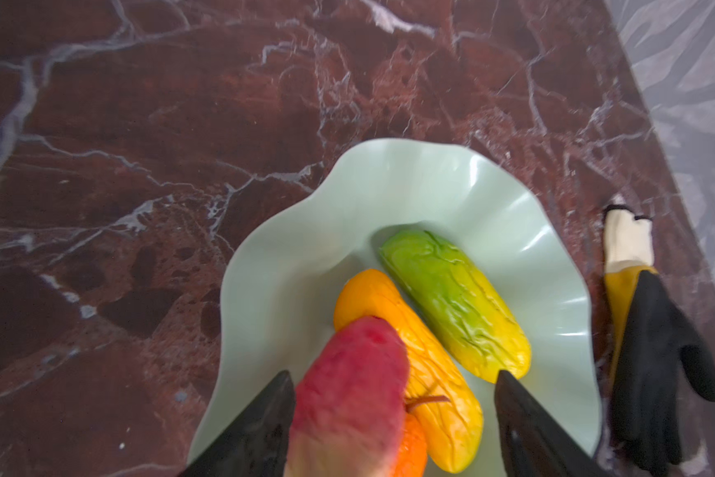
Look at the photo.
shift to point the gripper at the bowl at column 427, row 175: 23 mm to the right; 39 mm up
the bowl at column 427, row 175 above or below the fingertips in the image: Above
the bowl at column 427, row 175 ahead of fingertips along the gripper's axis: 102 mm
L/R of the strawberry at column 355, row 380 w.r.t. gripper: Left
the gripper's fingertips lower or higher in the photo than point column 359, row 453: Higher
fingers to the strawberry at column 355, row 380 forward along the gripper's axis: 12 mm
